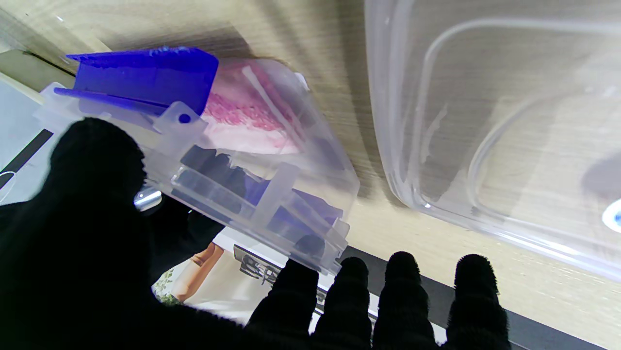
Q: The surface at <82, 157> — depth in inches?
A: 2.4
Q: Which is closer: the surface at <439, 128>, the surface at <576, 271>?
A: surface at <439, 128>
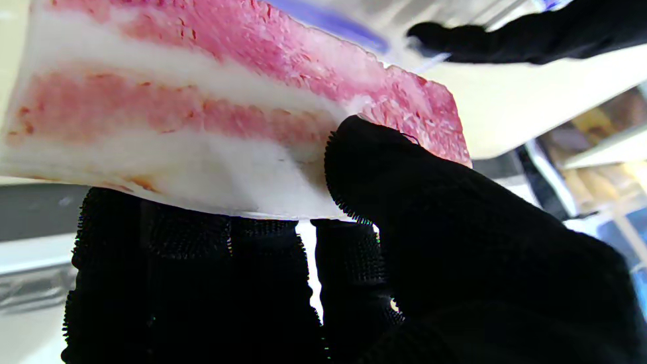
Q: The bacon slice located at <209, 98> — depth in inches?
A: 3.7
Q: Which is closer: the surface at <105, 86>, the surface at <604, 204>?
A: surface at <105, 86>
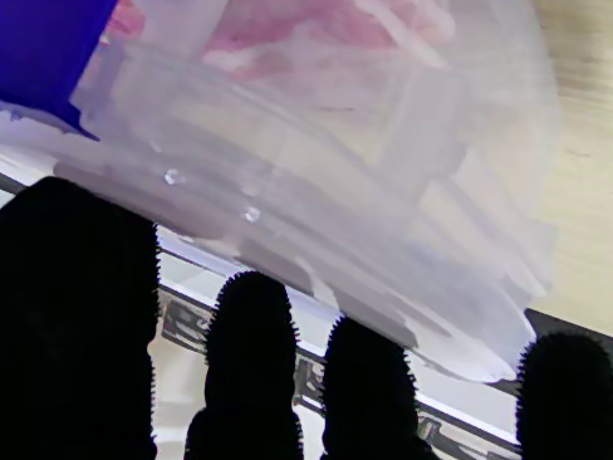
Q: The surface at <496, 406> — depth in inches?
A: 19.8
